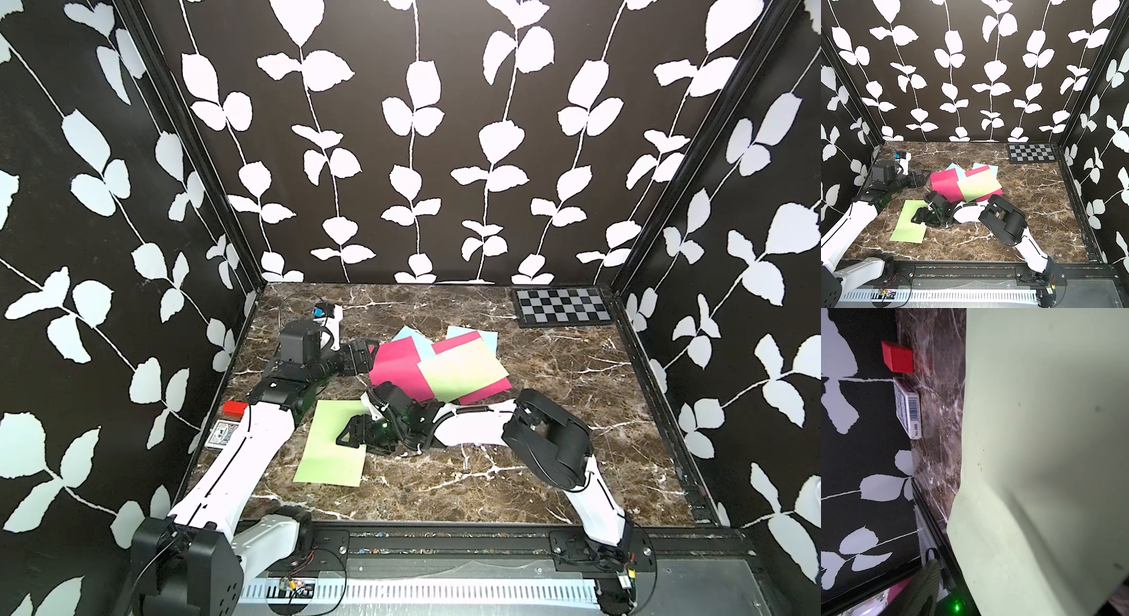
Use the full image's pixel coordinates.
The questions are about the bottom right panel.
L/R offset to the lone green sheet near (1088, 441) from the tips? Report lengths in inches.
From here, 1.4 inches to the right.
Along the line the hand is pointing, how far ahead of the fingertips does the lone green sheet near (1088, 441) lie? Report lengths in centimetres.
0.6 centimetres along the approach axis.
